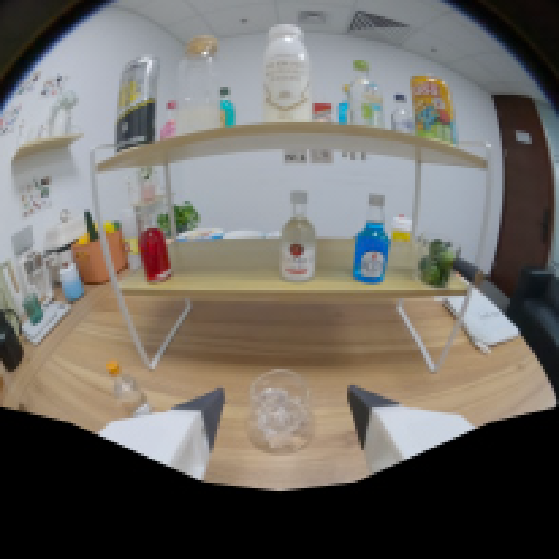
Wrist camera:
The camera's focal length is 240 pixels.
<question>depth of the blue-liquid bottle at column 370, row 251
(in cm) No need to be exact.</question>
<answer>24 cm</answer>
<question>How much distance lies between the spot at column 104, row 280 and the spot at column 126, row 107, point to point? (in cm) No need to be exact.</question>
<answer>65 cm</answer>
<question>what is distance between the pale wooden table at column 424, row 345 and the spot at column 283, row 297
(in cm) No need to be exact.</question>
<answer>31 cm</answer>
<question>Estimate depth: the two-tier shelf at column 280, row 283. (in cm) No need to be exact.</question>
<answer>27 cm</answer>
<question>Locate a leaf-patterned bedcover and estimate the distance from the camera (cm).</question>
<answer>leaf-patterned bedcover not visible</answer>
